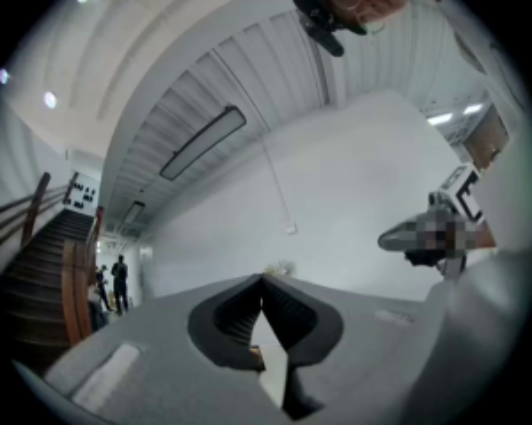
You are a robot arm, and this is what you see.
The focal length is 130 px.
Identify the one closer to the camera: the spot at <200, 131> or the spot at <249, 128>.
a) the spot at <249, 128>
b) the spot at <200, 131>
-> b) the spot at <200, 131>
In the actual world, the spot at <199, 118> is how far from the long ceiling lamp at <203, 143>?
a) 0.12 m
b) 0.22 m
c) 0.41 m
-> c) 0.41 m
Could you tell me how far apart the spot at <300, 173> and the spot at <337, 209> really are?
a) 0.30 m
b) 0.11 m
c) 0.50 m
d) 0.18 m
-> c) 0.50 m
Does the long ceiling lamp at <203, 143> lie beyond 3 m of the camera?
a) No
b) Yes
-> a) No
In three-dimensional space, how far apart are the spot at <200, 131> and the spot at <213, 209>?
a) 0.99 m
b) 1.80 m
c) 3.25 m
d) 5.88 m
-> a) 0.99 m
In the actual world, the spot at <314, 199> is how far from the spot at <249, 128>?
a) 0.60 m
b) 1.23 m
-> b) 1.23 m
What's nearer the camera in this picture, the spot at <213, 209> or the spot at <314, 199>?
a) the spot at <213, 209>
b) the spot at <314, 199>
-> b) the spot at <314, 199>
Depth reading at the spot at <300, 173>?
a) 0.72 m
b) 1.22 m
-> b) 1.22 m
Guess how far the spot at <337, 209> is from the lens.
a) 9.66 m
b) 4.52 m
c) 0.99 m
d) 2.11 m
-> c) 0.99 m
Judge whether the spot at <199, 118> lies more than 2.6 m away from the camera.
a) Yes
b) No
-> b) No
